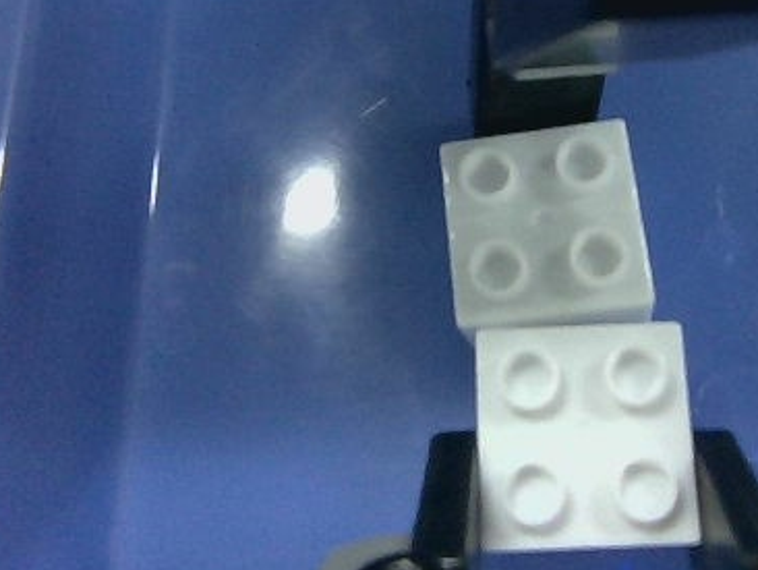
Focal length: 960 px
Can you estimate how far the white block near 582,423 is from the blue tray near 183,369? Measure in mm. 76
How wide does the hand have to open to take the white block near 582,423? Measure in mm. 32
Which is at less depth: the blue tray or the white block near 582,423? white block
